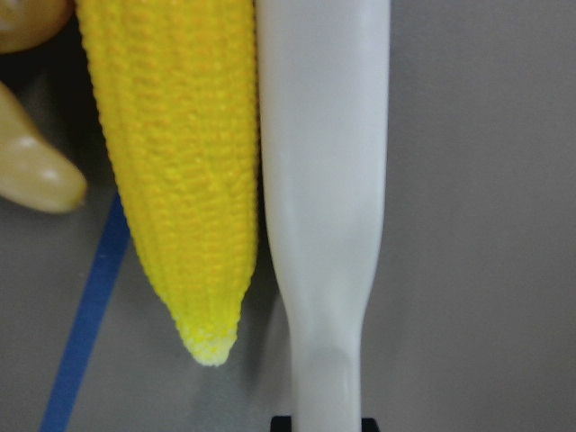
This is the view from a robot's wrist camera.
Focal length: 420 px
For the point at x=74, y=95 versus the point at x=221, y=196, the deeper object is the point at x=74, y=95.
